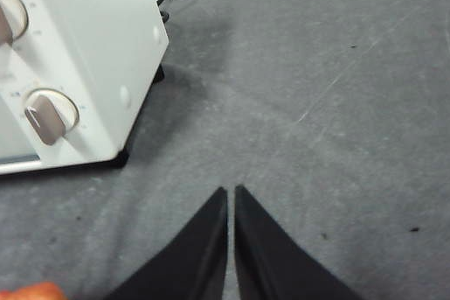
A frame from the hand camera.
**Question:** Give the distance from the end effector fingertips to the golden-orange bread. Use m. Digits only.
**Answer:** 0.150

